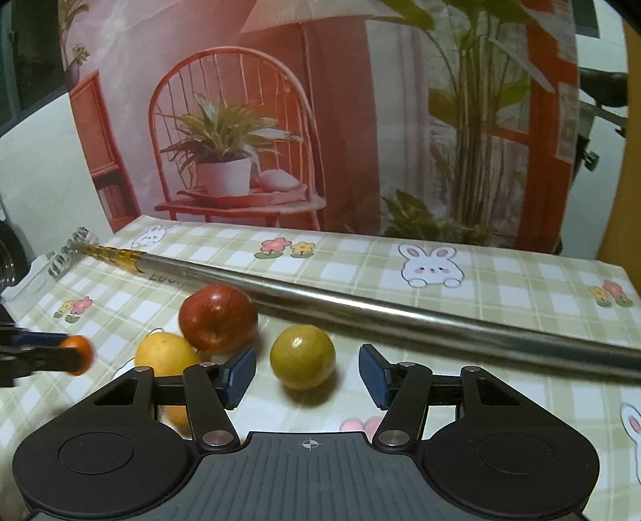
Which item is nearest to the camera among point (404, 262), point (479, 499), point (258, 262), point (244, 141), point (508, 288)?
point (479, 499)

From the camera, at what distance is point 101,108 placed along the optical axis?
1.881ft

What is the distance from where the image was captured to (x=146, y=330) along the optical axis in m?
0.300

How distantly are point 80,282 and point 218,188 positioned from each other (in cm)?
37.6

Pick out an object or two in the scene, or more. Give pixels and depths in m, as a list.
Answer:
- pole [400, 315]: 0.236 m
- tangerine [86, 355]: 0.152 m
- apple [217, 317]: 0.235 m

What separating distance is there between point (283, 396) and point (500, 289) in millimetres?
249

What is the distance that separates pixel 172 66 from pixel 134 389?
67.9cm

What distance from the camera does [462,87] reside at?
1.225 ft

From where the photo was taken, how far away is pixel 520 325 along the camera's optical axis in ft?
0.753

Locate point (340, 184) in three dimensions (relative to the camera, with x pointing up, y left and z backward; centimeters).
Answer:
(18.8, -6.8, -57.0)

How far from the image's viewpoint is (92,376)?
0.822 feet

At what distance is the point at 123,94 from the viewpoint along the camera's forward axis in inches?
21.21

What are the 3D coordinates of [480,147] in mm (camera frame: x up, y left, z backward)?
(232, -307, -424)

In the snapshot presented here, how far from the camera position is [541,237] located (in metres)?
0.465

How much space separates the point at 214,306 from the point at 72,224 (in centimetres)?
130.0

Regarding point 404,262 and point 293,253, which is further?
point 293,253

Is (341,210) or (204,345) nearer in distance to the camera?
(204,345)

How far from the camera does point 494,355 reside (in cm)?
21.0
